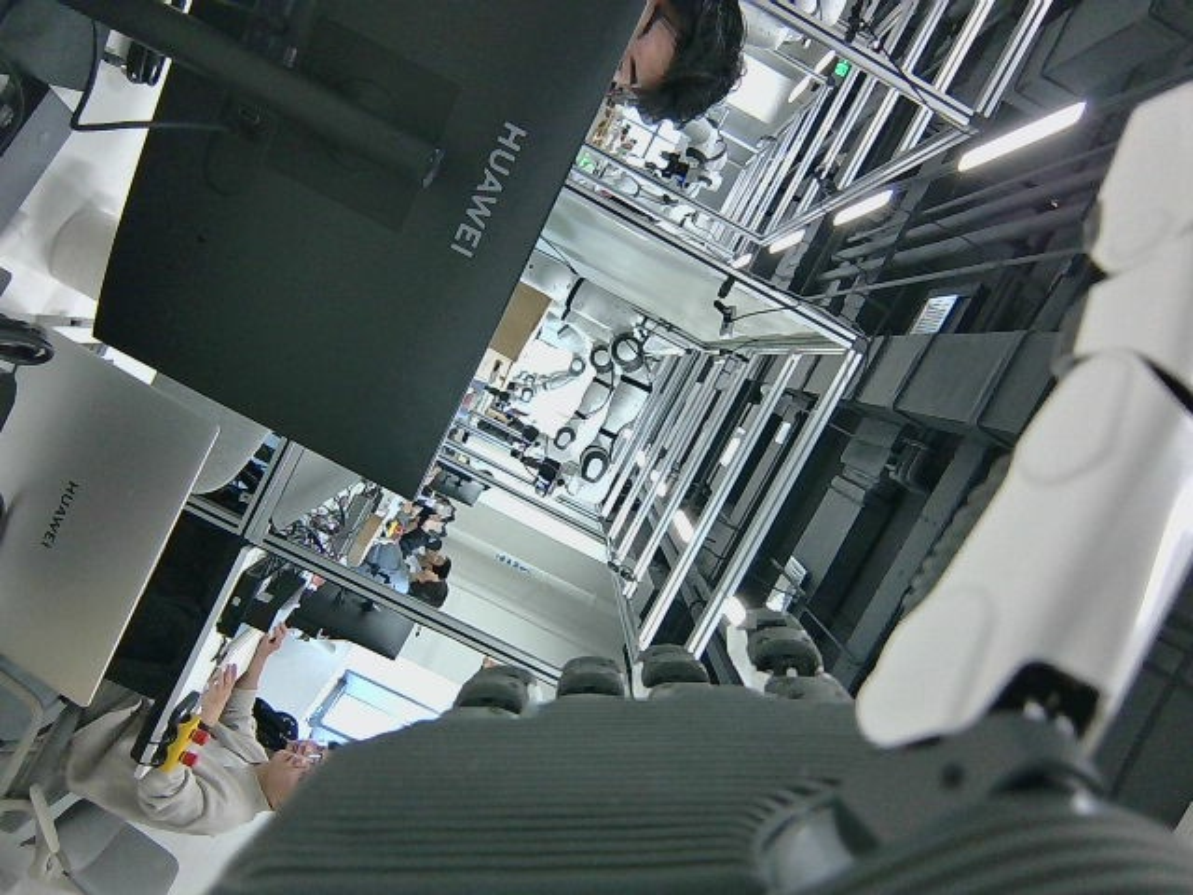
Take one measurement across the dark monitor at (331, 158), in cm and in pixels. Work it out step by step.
True span ≈ 31.5 cm
Edges: (168, 83), (530, 251)
Span in the image = √((530 − 168)² + (251 − 83)²) = 399 px
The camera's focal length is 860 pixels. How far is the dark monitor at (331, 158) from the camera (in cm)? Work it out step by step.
Distance = focal length × true span ÷ span in the image = 860 × 31.5 ÷ 399 = 67.9 cm
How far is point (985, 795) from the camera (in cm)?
8.2
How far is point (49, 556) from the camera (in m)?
0.85
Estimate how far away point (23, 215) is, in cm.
76.3
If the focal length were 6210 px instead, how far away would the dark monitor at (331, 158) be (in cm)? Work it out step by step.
Distance = focal length × true span ÷ span in the image = 6210 × 31.5 ÷ 399 = 490.3 cm
